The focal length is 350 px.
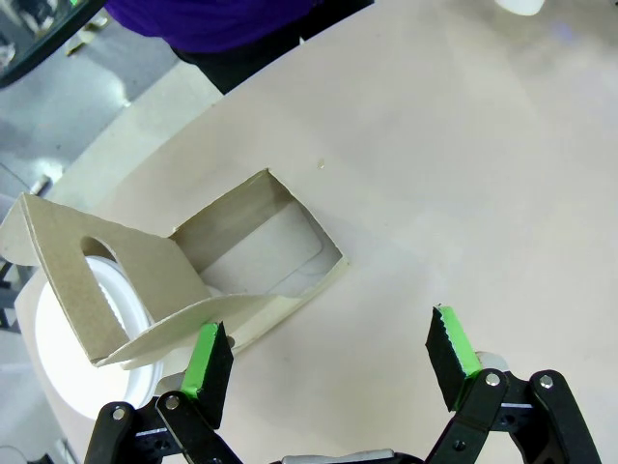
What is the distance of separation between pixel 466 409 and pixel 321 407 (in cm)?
24.0

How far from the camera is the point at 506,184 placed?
29.3 centimetres

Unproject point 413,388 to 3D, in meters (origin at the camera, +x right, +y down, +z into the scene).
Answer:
(0.092, 0.132, 0.278)

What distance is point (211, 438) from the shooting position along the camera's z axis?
0.08 metres

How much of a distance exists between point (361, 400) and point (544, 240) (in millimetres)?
224

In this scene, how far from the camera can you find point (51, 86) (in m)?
1.61

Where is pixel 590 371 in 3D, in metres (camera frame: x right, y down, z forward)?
(0.274, 0.131, 0.242)

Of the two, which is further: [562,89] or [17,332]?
[17,332]

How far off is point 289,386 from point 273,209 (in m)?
0.17

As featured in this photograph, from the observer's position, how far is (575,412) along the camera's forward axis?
6.7cm

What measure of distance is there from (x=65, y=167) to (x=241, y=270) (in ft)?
5.50

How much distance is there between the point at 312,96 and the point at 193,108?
1.23 metres

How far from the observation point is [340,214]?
31.9 cm

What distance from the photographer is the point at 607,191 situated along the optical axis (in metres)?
0.27

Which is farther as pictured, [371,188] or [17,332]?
[17,332]

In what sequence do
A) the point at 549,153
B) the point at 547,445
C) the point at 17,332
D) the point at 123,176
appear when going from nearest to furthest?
the point at 547,445
the point at 549,153
the point at 17,332
the point at 123,176

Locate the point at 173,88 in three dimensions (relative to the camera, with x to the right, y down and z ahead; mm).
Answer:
(-627, -688, 1442)

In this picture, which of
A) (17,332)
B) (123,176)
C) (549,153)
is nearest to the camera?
(549,153)

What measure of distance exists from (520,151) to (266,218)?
0.26 m

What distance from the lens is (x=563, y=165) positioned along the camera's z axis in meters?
0.28

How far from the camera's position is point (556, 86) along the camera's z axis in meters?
0.30

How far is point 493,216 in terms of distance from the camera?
29.1cm

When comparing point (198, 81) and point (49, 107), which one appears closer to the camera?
point (198, 81)
